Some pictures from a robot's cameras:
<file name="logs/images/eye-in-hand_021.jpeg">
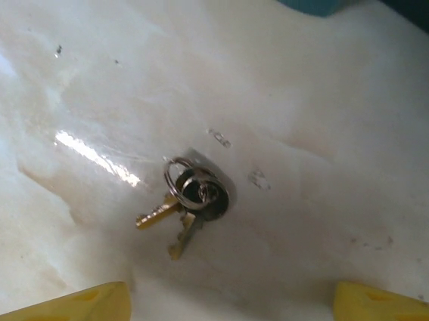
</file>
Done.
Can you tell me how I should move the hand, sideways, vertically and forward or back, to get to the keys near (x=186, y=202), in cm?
left: 1.3 cm, up: 3.0 cm and forward: 0.7 cm

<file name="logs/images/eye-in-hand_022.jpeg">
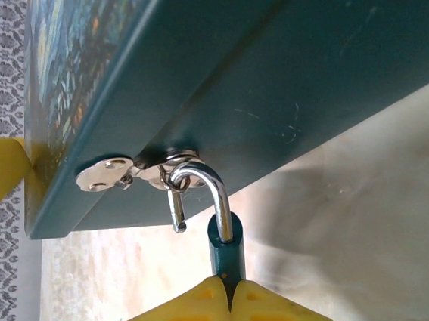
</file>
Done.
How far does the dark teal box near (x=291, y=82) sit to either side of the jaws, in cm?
right: 1.2 cm

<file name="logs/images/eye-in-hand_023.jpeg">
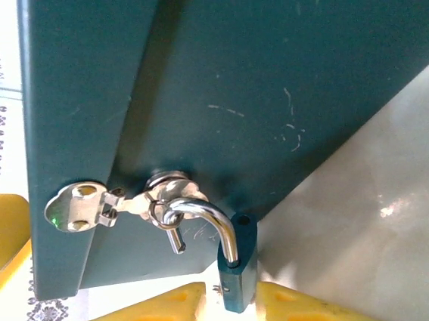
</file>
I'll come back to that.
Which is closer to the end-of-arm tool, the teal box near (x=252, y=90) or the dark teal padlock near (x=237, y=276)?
the dark teal padlock

